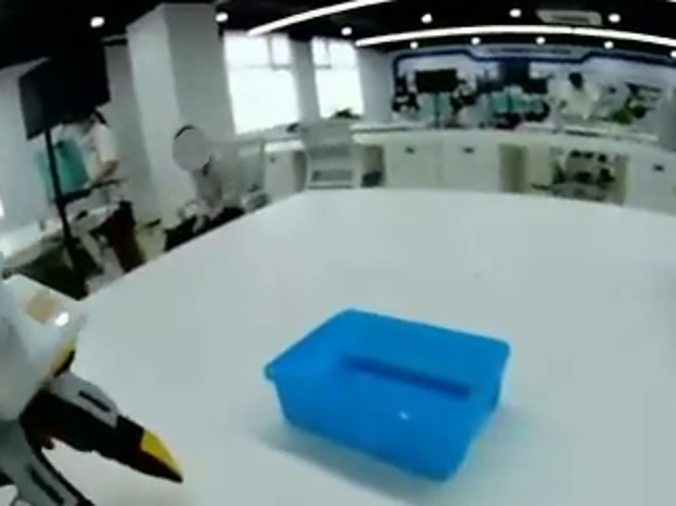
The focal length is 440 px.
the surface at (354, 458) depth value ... 0.301 m
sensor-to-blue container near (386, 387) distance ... 0.373 m
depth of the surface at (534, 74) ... 5.032 m
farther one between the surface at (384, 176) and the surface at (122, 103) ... the surface at (122, 103)
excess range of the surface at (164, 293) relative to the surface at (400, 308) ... 0.172 m
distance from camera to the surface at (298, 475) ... 0.290 m
